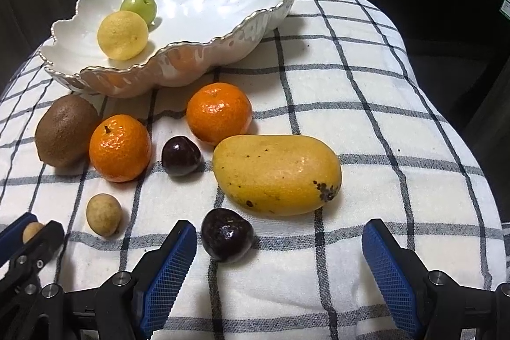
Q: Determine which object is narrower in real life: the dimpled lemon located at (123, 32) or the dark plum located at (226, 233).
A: the dark plum
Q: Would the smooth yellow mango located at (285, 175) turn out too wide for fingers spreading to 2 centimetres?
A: yes
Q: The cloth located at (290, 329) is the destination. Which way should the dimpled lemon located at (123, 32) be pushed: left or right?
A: right
